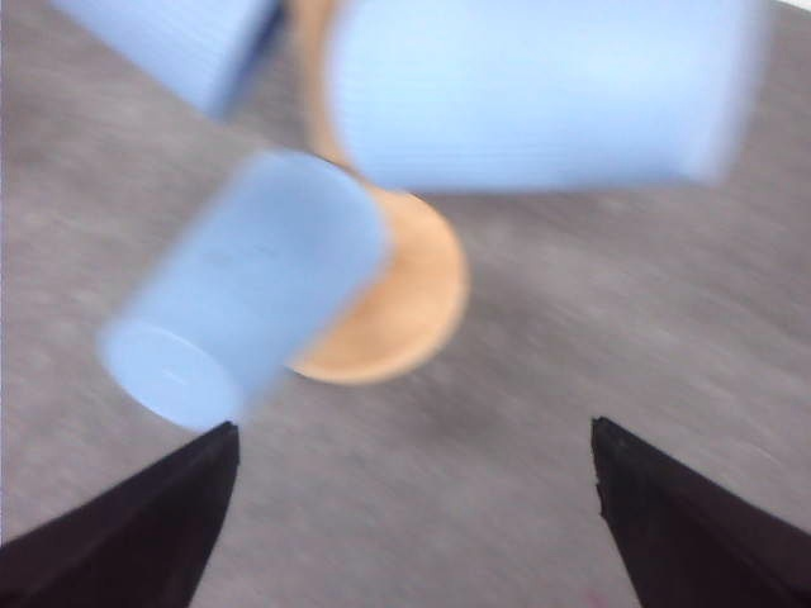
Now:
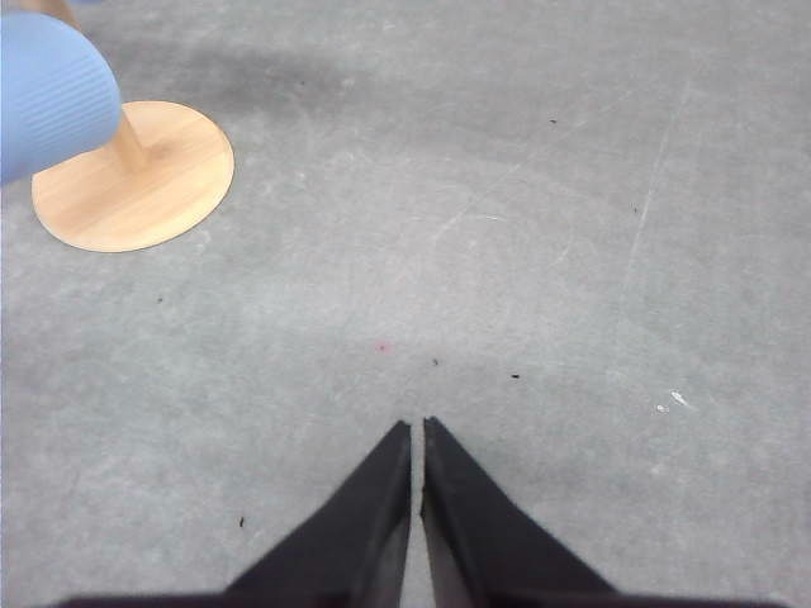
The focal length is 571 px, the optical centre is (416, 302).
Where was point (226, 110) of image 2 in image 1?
[467, 213]
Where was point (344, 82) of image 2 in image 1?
[611, 207]
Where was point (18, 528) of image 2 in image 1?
out of view
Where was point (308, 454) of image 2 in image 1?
out of view
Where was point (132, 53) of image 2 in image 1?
hidden
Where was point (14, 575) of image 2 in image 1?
out of view
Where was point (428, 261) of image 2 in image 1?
hidden
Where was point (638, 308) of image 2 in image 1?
out of view
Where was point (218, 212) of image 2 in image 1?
[437, 355]
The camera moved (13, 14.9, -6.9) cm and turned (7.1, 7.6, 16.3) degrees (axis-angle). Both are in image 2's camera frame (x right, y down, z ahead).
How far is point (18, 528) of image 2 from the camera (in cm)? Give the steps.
In image 1: out of view, so can't triangulate
Depth by eye ≈ 31.8 cm
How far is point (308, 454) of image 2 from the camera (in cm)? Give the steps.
In image 1: out of view, so can't triangulate
Depth by eye ≈ 34.4 cm
